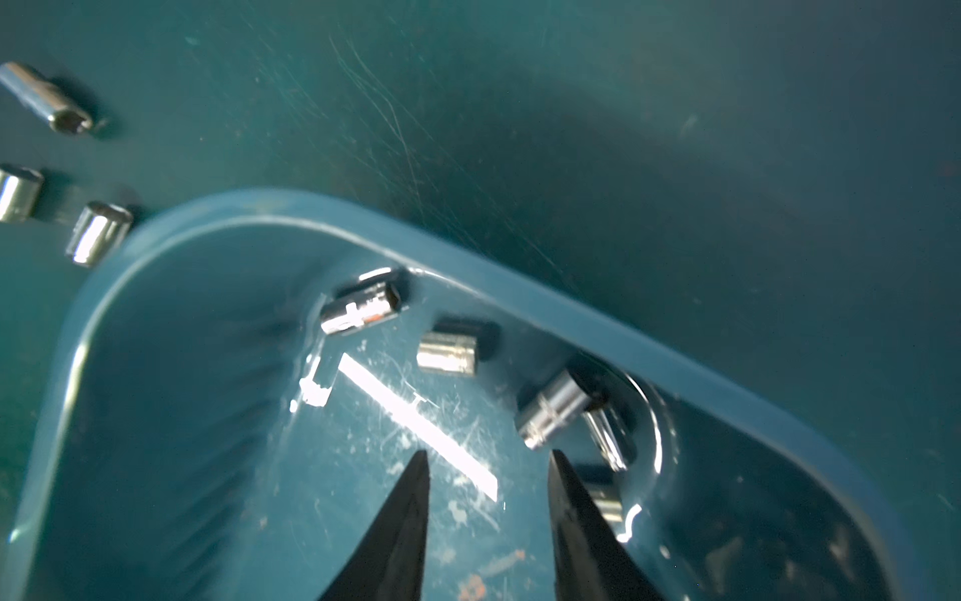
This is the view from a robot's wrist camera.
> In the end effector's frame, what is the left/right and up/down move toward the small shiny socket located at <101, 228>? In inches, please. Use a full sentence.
Move the gripper 5.5 in to the left and 2.0 in up.
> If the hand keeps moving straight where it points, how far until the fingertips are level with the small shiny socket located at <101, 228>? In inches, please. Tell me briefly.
About 2.2 in, forward only.
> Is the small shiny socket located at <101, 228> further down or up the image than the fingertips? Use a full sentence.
In the image, the small shiny socket located at <101, 228> appears further up.
